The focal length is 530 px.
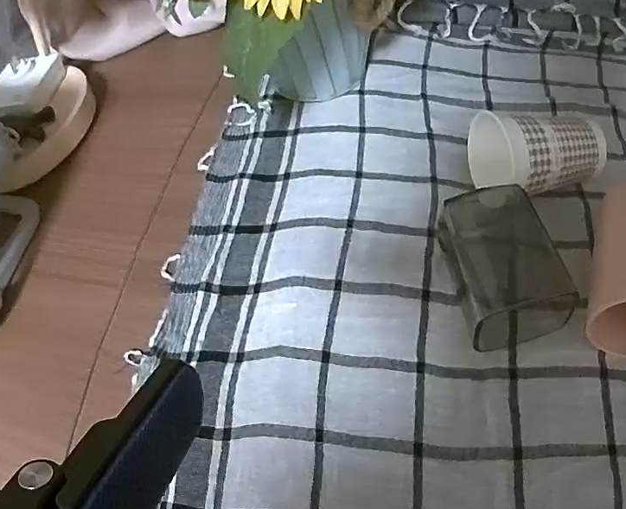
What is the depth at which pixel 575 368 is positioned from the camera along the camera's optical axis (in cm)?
30.6

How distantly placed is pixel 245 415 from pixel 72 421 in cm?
13.5

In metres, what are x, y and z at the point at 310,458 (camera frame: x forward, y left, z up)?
(0.305, 0.005, -0.122)

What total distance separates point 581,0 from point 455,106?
0.210 m

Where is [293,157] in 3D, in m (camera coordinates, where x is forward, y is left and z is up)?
(0.449, 0.018, 0.082)

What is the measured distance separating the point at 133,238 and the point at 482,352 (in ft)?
0.949

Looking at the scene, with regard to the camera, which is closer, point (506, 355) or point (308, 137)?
point (506, 355)

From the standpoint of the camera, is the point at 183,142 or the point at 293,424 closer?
the point at 293,424

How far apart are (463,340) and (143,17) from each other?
1.778 ft

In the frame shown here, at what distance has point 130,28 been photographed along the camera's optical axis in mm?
603

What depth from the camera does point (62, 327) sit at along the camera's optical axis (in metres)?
0.391

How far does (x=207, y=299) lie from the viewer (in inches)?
14.83

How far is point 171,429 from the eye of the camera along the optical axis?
0.324 feet

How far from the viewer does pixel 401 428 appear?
30.7cm

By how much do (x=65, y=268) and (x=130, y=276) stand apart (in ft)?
0.232

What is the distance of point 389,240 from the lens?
1.260 ft

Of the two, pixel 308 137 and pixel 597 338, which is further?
pixel 308 137

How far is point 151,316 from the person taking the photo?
38.4cm

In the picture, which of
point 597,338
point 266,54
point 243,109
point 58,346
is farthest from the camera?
point 243,109

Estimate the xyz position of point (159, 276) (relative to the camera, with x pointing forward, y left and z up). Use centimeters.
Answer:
(40.4, 12.0, -1.8)

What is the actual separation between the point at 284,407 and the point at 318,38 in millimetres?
291

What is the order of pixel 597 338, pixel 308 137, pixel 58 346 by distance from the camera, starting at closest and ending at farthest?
1. pixel 597 338
2. pixel 58 346
3. pixel 308 137

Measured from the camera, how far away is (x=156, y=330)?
37.3 cm
